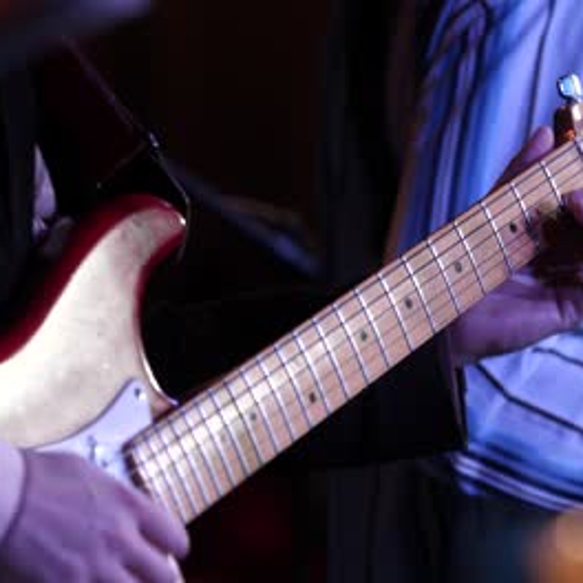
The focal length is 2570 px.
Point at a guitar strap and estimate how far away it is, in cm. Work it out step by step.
Position in the image: (96, 138)
Edges: (40, 62), (186, 217)
Size in pixels = √((186 - 40)² + (217 - 62)²) = 213 px
True size ≈ 14.4 cm
Distance from the camera = focal length · true size / size in pixels = 2570 · 14.4 / 213 = 173.7 cm
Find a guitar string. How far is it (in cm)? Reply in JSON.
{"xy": [356, 363], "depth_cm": 168.7}
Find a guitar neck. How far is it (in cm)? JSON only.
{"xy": [352, 343], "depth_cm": 168.6}
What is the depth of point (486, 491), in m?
1.94
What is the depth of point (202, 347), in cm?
176.9
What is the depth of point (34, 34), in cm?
102.7
